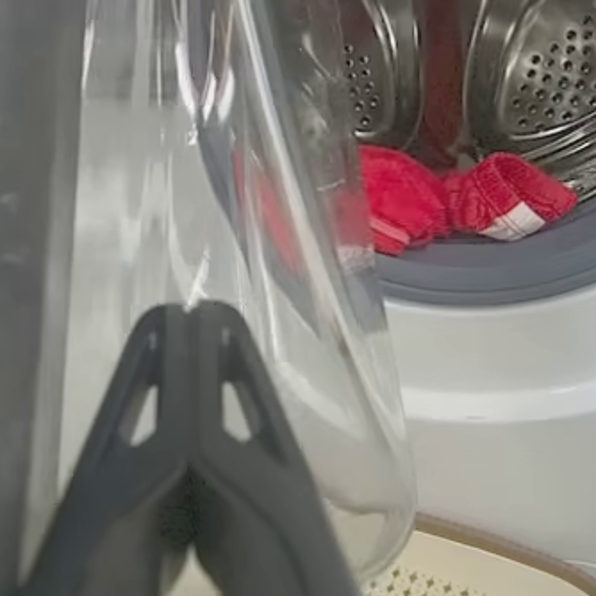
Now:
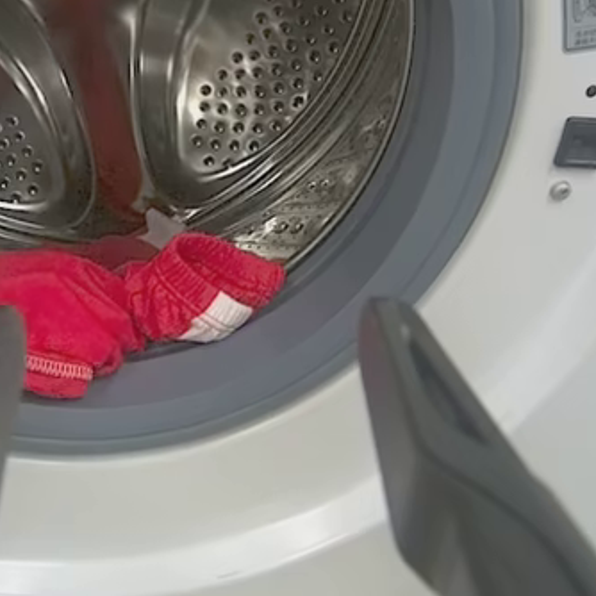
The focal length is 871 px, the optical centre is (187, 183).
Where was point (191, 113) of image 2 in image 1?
[517, 78]
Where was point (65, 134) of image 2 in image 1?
[404, 78]
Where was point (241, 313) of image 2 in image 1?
[535, 222]
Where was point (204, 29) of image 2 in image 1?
[545, 8]
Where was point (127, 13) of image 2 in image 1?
out of view
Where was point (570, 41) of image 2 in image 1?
out of view
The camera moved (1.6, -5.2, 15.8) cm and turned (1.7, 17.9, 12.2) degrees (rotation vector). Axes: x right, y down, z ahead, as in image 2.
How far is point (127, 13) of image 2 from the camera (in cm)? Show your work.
Match in image 1: out of view, so can't triangulate
Depth by eye ≈ 64.6 cm
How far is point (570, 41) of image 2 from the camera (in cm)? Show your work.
Match in image 1: out of view, so can't triangulate
Depth by eye ≈ 33.5 cm
